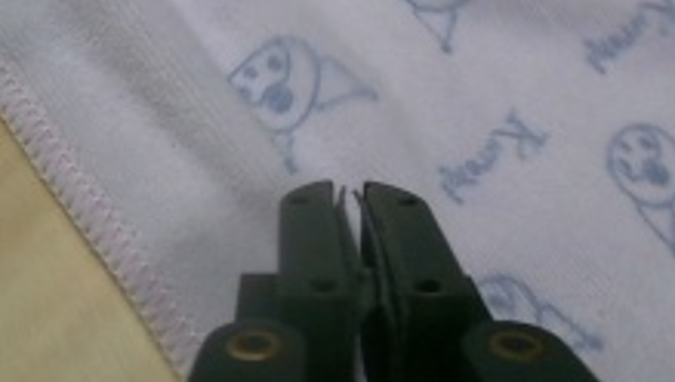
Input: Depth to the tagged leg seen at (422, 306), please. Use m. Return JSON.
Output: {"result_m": null}
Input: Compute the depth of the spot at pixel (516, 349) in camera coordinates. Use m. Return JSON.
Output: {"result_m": 0.072}
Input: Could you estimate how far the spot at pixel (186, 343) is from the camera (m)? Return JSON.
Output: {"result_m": 0.092}
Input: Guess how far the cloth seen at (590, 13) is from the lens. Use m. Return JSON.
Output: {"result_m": 0.170}
